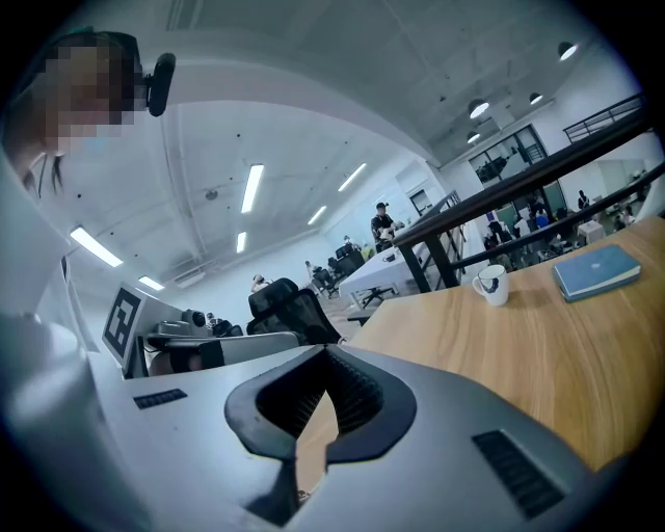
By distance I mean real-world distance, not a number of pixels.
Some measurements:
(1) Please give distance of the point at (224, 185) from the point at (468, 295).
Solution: 4.03 metres
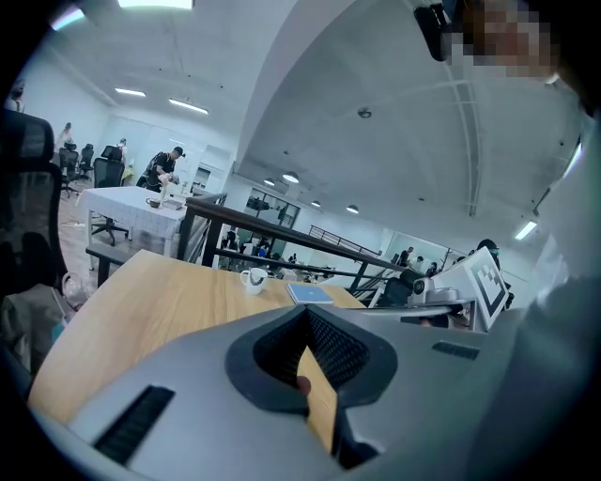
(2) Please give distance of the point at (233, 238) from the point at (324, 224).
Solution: 4.44 metres
